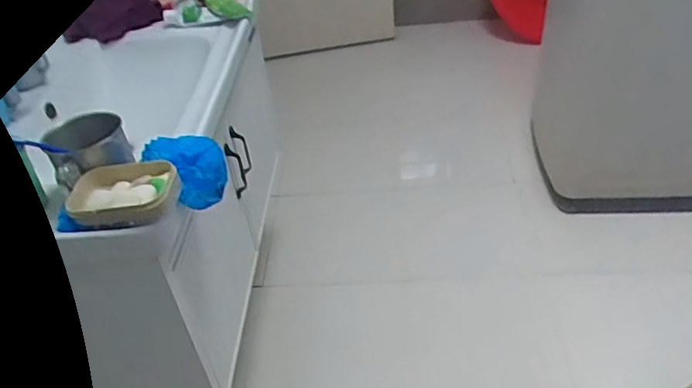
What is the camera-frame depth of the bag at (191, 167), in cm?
78.1
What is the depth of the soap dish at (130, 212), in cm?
72.0
